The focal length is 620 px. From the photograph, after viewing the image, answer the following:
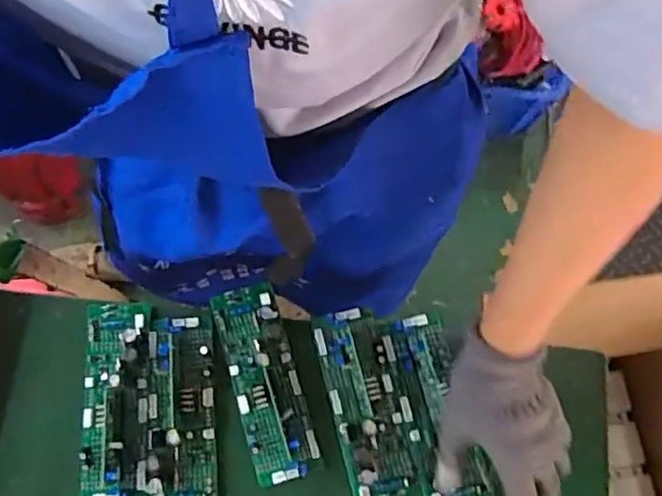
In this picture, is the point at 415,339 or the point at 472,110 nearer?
the point at 472,110

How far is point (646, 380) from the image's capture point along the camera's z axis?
107.1 cm

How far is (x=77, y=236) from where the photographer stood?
1.329 meters

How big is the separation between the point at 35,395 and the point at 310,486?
0.271m

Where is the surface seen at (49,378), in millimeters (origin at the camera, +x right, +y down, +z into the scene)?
(-268, 124, 563)

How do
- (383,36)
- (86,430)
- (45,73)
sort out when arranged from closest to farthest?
(383,36), (45,73), (86,430)

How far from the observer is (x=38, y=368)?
56.6 centimetres

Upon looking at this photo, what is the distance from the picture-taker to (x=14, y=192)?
112.7cm

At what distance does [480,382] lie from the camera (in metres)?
0.468

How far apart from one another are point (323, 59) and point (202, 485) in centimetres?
42.7

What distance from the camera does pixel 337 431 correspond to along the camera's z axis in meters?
0.564

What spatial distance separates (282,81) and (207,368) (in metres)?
0.378

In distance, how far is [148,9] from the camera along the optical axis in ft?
0.727

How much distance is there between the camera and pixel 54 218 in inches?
50.21

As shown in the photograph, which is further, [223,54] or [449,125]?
[449,125]

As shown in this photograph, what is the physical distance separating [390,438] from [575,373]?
0.183 m

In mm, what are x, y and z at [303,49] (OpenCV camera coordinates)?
(-11, -73, 228)

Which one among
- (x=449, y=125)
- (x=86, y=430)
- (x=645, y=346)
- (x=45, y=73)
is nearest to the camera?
(x=45, y=73)

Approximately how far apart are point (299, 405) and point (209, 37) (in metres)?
0.416

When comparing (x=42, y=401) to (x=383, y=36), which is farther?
(x=42, y=401)

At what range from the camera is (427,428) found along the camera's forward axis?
567 millimetres

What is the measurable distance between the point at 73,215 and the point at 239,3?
1236 millimetres

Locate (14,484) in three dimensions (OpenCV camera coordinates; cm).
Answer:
(-28.9, 21.5, 53.5)
